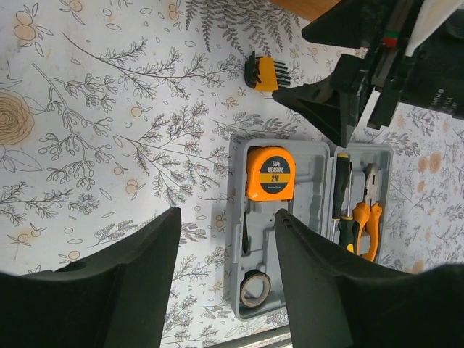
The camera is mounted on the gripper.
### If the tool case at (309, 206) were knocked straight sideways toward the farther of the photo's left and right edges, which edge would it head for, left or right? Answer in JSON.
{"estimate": "left"}

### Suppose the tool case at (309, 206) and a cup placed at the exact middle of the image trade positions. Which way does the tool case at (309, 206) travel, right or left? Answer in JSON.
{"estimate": "left"}

